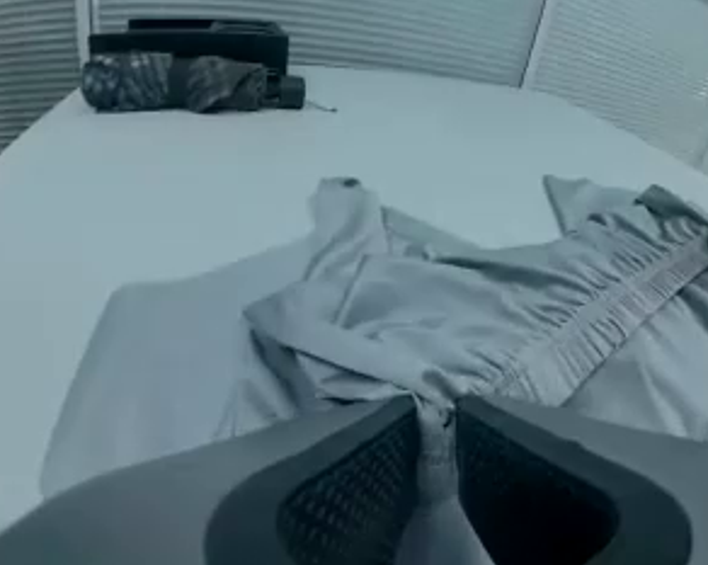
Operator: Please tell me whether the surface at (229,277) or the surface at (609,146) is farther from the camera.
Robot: the surface at (609,146)
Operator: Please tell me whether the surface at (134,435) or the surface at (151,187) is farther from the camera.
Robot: the surface at (151,187)
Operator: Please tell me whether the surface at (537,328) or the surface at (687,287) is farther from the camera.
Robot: the surface at (687,287)
